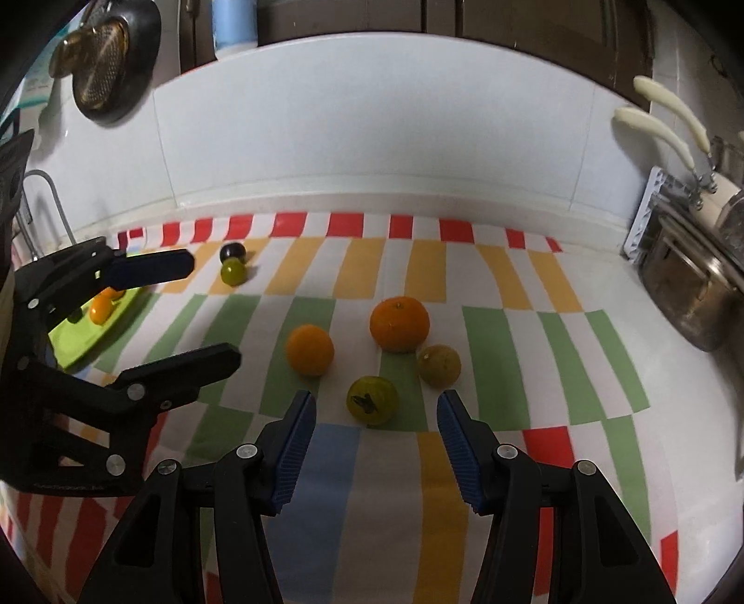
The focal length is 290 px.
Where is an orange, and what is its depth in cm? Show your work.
Location: (399, 321)
Edge pixels: (369, 324), (429, 324)
Apparent span = 429 - 369 = 60 px
True span ≈ 4.1 cm
Depth = focal length × true span / apparent span = 290 × 4.1 / 60 = 19.8 cm
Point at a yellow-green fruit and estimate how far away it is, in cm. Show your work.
Location: (437, 364)
Edge pixels: (423, 349), (455, 381)
Apparent span = √((455 - 423)² + (381 - 349)²) = 45 px
True span ≈ 2.9 cm
Depth = focal length × true span / apparent span = 290 × 2.9 / 45 = 18.7 cm
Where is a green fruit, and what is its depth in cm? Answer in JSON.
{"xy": [233, 273], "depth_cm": 25.3}
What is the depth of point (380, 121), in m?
0.274
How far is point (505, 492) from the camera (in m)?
0.061
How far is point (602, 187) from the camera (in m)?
0.284
